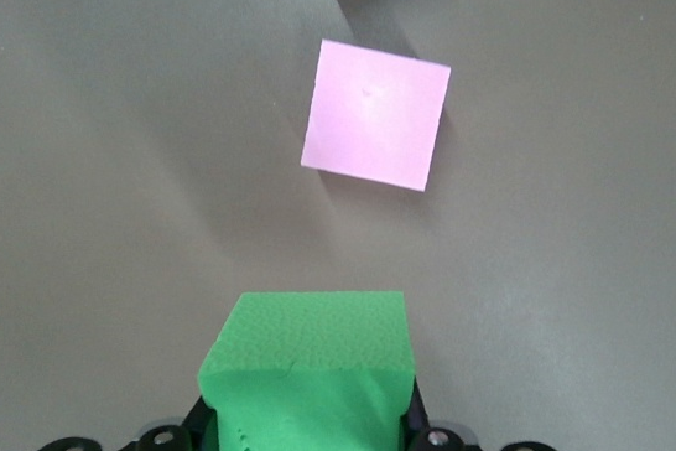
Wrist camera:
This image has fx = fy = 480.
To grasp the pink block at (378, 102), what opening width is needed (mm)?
That'd be about 61 millimetres.
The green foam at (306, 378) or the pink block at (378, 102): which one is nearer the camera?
The green foam is closer to the camera.
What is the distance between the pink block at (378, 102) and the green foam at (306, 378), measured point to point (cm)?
Somewhere around 14.7 centimetres.
